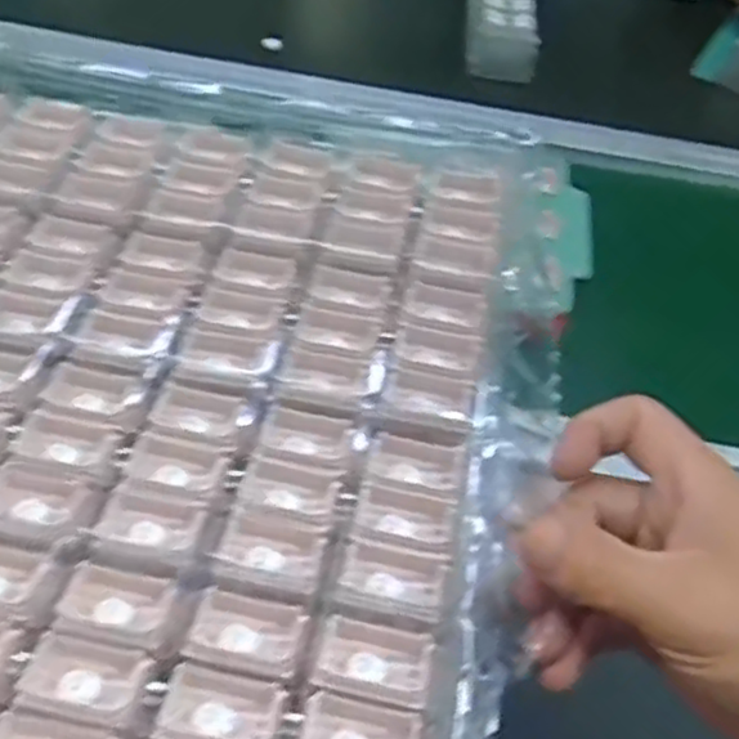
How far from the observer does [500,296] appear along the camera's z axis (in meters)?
0.37

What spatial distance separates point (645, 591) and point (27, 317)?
10.30 inches

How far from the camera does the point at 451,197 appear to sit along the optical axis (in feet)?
1.37

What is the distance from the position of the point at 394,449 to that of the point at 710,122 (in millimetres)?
792

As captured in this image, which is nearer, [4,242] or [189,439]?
[189,439]

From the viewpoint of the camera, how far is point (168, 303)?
0.37 meters

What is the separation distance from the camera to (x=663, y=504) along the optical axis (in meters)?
0.30

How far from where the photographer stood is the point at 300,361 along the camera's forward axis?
1.156 ft

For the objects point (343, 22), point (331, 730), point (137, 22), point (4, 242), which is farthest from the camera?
point (343, 22)

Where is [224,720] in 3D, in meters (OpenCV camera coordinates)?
(-0.043, 0.104, 0.258)

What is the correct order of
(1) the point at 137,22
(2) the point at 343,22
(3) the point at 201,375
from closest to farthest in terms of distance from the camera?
(3) the point at 201,375 → (1) the point at 137,22 → (2) the point at 343,22

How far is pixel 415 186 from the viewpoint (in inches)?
16.49

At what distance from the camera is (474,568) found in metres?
0.30

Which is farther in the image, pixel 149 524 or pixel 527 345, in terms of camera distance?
pixel 527 345

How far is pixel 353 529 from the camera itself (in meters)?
0.30

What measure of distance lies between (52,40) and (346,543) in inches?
26.26

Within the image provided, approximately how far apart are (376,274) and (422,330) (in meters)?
0.03

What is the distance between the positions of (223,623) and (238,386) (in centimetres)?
9.7

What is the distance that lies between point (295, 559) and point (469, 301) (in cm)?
14.1

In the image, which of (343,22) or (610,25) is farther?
(343,22)

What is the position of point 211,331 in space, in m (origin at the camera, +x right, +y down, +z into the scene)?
(-0.064, -0.016, 0.354)

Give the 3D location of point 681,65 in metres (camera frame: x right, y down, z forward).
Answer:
(0.345, -0.337, 0.960)

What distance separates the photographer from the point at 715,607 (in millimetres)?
266
